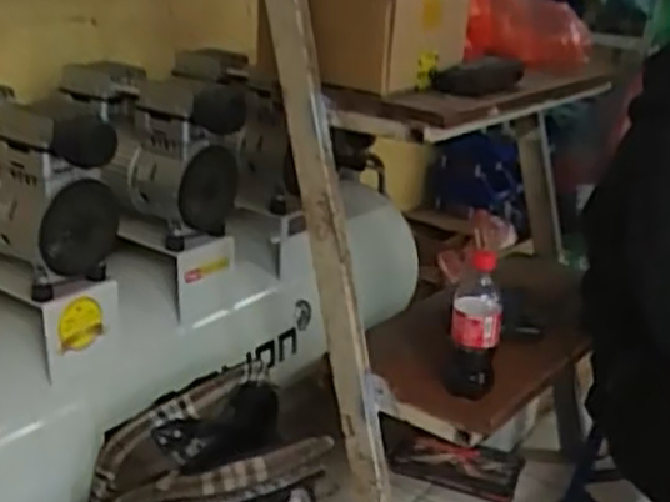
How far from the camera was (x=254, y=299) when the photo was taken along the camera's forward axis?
1.337 m

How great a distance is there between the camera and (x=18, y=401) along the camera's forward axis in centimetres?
106.1

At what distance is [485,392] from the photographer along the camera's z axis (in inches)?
44.82

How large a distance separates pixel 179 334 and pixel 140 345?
5.6 centimetres

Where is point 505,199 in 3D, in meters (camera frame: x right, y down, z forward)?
(0.402, -0.122, 2.111)

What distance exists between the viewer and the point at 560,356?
1234 mm

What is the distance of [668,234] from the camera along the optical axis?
1093 millimetres

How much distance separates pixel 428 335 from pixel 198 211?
1.178 feet

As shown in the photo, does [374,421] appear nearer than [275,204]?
Yes

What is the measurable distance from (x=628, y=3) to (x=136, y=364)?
126.7 centimetres

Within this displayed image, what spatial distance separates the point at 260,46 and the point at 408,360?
46.3 centimetres

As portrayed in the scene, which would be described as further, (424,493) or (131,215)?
(424,493)

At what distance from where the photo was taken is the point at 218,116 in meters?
1.106

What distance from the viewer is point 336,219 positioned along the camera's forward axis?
3.526 feet

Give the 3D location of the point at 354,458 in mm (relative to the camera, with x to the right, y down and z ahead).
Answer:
(26, 279, 1200)

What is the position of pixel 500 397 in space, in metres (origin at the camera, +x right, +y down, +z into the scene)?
(0.214, 0.190, 1.161)

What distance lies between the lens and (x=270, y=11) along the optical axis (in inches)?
39.38

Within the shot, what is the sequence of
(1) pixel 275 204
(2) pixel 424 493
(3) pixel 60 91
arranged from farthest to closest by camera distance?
(2) pixel 424 493
(1) pixel 275 204
(3) pixel 60 91

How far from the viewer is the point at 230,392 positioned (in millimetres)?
1147

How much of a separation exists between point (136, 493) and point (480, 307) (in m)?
0.465

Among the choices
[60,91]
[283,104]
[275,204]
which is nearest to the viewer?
[283,104]

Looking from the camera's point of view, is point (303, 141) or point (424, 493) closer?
point (303, 141)

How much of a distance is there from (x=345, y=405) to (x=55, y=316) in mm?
384
